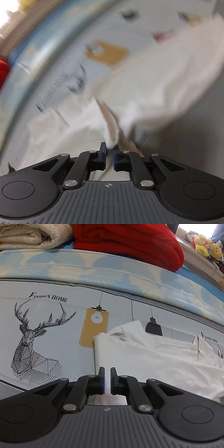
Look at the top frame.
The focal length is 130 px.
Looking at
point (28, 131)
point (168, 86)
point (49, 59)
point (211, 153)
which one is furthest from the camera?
point (49, 59)

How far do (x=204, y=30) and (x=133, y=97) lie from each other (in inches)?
10.21

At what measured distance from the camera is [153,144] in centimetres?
18.1

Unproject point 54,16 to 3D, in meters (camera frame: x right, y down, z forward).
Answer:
(-0.350, -0.601, 0.575)

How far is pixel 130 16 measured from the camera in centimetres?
30.9

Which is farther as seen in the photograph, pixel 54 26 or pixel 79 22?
pixel 54 26

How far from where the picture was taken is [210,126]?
15.5cm

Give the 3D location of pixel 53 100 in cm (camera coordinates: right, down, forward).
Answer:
(-14.5, -3.0, 29.5)

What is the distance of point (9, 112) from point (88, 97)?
354mm

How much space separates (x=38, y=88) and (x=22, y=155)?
20.2 cm

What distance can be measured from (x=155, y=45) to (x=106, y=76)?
12.8 cm

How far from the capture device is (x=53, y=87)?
31.2cm

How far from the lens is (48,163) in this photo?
0.074 m

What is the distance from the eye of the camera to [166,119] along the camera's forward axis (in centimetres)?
17.8

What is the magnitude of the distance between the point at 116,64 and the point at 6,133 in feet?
1.424

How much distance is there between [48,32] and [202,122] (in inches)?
25.45

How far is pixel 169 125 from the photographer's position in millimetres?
181

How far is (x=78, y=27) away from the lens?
0.375 metres

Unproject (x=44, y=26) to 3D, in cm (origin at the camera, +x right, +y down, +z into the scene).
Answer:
(-38.3, -49.5, 54.8)

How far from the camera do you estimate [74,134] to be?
19.4cm

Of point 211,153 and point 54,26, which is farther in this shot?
point 54,26

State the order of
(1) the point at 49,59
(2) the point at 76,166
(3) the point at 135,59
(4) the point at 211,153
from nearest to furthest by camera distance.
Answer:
1. (2) the point at 76,166
2. (4) the point at 211,153
3. (3) the point at 135,59
4. (1) the point at 49,59

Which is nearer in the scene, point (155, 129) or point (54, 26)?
point (155, 129)
